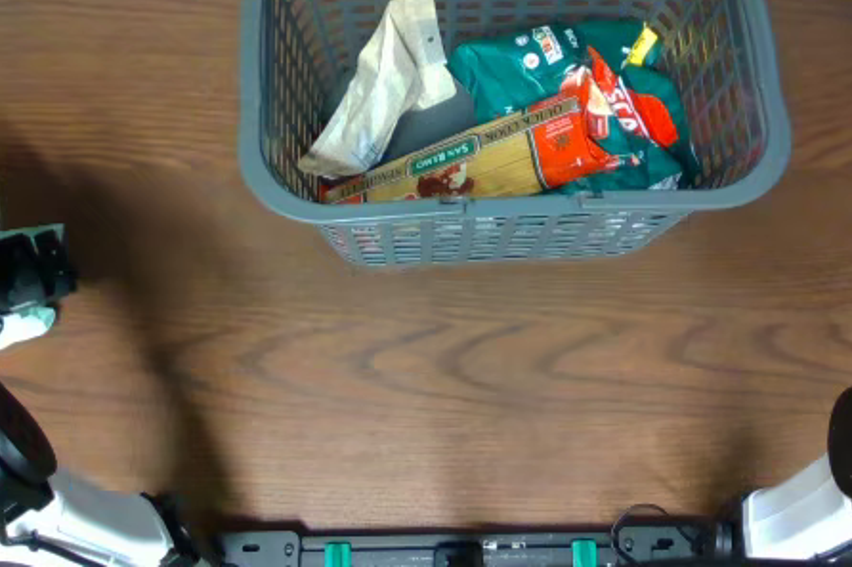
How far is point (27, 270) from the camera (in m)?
0.816
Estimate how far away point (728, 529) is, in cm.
71.0
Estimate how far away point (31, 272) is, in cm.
81.6
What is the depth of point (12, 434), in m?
0.468
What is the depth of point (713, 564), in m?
0.714
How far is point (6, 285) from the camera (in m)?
0.796
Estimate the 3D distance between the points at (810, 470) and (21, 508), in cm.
49.7
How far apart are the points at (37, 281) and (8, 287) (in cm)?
2.5
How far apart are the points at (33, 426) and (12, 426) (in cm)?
3.4
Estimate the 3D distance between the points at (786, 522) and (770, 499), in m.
0.032
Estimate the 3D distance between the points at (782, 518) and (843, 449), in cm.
15.3
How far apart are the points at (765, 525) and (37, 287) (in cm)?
66.2
